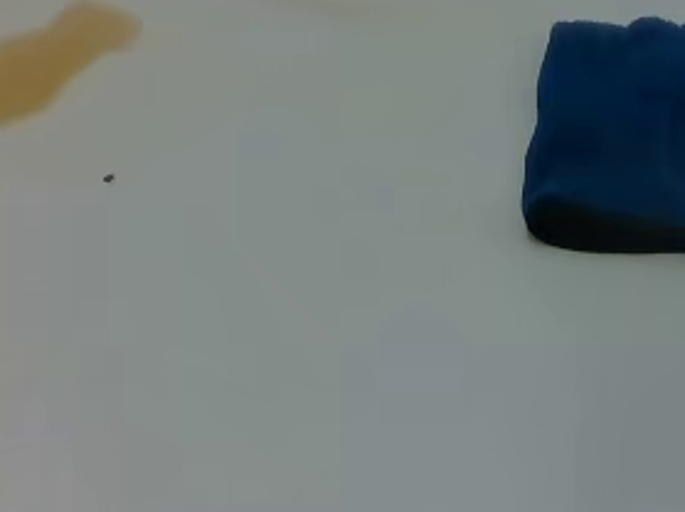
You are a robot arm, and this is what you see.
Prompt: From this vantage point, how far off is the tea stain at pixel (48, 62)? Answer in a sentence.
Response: The tea stain at pixel (48, 62) sits 64.8 cm from the camera.

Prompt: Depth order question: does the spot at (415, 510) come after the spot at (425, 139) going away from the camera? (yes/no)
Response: no

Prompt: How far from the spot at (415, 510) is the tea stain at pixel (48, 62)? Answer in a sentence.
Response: The segment joining the tea stain at pixel (48, 62) and the spot at (415, 510) has a length of 26.2 cm.

